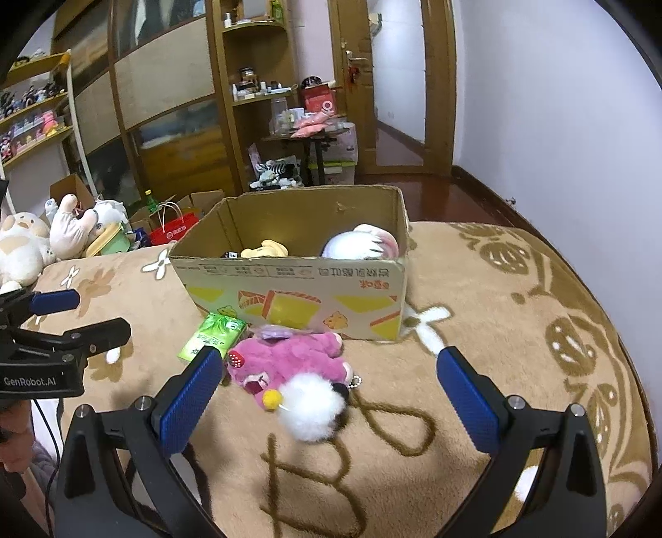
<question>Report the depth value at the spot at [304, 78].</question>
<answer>approx. 134.9 cm</answer>
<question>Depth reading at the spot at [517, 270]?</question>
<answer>approx. 30.9 cm</answer>
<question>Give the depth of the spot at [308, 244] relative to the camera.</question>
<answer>approx. 36.6 cm</answer>
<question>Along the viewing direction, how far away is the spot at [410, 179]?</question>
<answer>approx. 183.0 cm</answer>
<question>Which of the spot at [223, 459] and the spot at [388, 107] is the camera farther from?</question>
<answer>the spot at [388, 107]</answer>
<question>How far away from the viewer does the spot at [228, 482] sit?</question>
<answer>approx. 15.4 cm</answer>
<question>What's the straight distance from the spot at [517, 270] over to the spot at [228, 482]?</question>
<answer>approx. 44.5 cm</answer>
